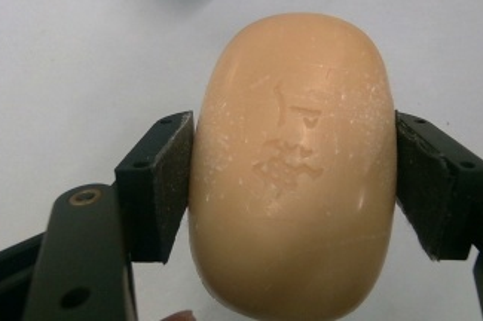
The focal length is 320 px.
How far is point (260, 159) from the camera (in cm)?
8.1
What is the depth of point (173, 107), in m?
0.196
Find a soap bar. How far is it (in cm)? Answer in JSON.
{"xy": [293, 170], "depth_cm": 7.9}
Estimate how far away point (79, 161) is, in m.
0.191
